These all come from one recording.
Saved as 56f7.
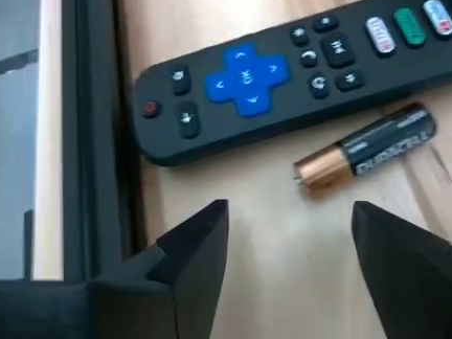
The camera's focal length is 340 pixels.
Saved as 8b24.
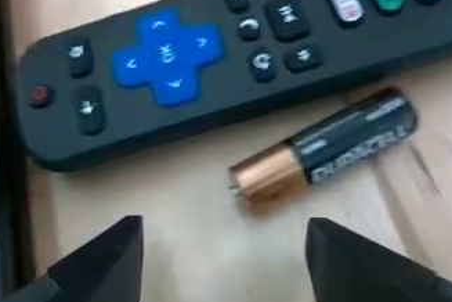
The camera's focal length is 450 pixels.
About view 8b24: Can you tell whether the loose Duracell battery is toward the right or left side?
right
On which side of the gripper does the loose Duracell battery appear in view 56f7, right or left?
right
